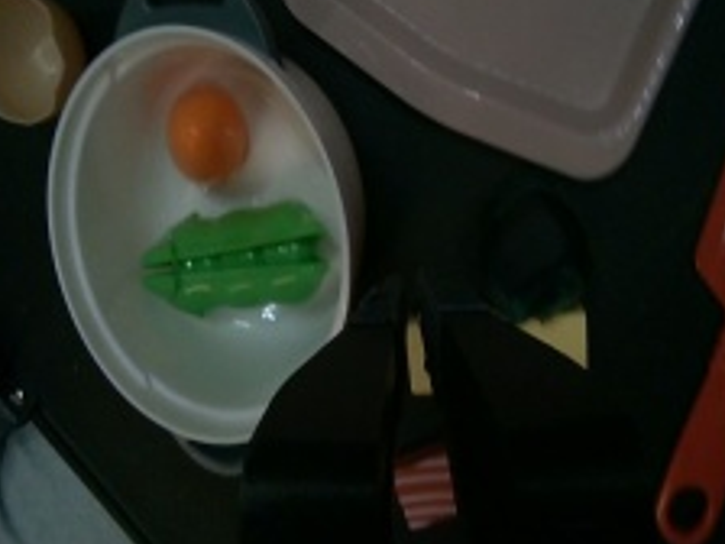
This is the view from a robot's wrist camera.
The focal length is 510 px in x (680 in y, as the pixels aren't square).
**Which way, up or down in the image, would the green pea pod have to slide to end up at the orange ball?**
up

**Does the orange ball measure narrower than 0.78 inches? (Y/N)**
N

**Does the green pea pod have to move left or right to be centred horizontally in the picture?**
right

